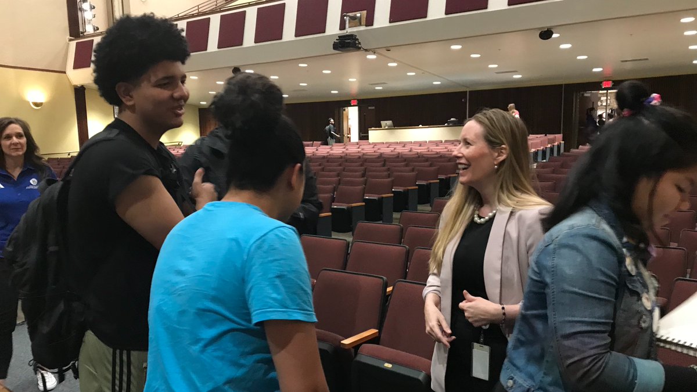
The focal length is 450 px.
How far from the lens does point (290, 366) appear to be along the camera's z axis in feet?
2.36

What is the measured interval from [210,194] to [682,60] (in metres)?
15.0

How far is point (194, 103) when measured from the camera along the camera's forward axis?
21016mm

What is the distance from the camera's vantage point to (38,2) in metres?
13.0

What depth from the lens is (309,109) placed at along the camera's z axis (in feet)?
71.9

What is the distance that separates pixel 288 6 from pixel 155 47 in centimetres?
972

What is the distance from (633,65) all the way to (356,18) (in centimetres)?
898

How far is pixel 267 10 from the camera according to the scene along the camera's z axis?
1030cm

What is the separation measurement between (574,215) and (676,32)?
10.2m

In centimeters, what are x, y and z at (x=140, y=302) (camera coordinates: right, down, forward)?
(-53, 27, 112)

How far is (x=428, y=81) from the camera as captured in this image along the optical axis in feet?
51.8

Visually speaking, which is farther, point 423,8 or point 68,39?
point 68,39

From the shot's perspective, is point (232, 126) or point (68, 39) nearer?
point (232, 126)

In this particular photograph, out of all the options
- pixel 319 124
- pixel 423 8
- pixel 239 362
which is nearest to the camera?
pixel 239 362

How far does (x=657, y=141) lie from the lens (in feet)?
2.64

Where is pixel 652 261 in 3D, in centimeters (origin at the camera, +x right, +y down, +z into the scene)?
(188, 40, 275)

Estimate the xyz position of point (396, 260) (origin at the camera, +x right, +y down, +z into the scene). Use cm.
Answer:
(32, 42, 292)

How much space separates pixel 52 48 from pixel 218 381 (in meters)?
16.4

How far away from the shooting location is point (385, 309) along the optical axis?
244cm

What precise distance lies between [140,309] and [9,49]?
1538 cm

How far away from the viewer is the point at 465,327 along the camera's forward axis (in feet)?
5.03

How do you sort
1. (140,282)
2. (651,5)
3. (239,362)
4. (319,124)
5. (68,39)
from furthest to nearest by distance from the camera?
1. (319,124)
2. (68,39)
3. (651,5)
4. (140,282)
5. (239,362)

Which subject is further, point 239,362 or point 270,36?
point 270,36
